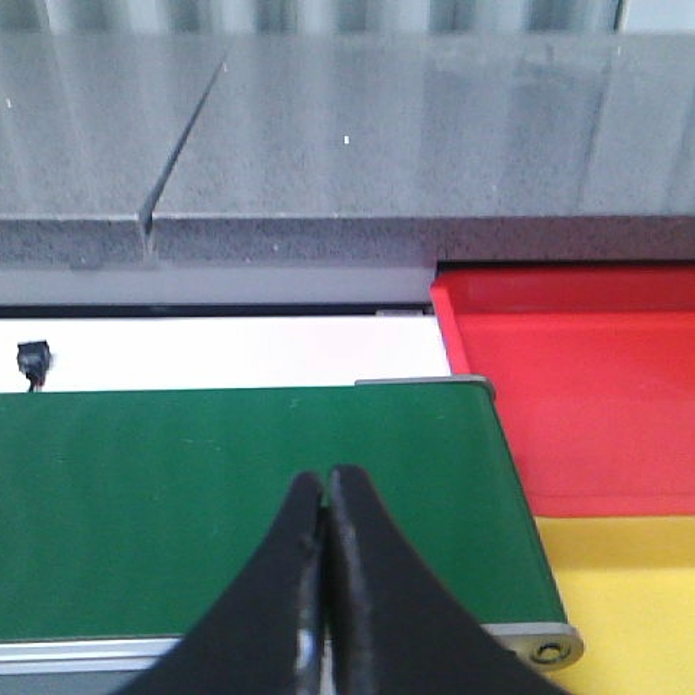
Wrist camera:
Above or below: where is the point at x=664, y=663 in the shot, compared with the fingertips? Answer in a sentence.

The point at x=664, y=663 appears below the fingertips in the shot.

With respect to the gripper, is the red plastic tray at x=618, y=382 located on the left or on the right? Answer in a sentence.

To grasp the red plastic tray at x=618, y=382, the jaws have to slide right.

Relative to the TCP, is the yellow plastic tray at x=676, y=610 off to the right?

Yes.

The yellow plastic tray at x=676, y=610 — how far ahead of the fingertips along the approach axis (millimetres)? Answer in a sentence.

Ignoring sideways offset, the yellow plastic tray at x=676, y=610 is ahead of the fingertips along the gripper's axis by 193 millimetres.

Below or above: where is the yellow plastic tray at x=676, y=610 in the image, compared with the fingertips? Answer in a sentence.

The yellow plastic tray at x=676, y=610 appears below the fingertips in the image.

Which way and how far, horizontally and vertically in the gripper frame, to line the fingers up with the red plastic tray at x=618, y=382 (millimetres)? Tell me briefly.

Go 203 millimetres to the right and 142 millimetres down.

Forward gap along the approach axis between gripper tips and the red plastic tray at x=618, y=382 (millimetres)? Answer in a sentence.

Measured along the approach axis, the fingertips are short of the red plastic tray at x=618, y=382 by 367 millimetres.

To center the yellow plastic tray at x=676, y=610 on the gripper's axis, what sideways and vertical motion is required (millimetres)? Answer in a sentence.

It's 173 millimetres to the right and 187 millimetres down in the gripper's frame.

